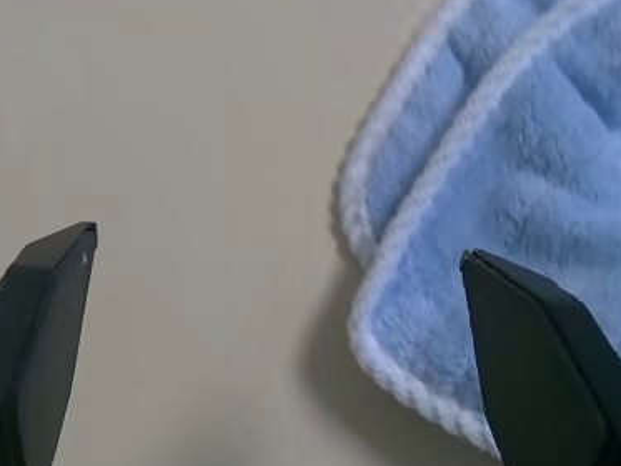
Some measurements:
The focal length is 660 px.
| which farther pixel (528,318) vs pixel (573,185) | Pixel (573,185) |
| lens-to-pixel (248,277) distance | 0.210 m |
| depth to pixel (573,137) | 0.202 m |
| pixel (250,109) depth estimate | 0.213 m |
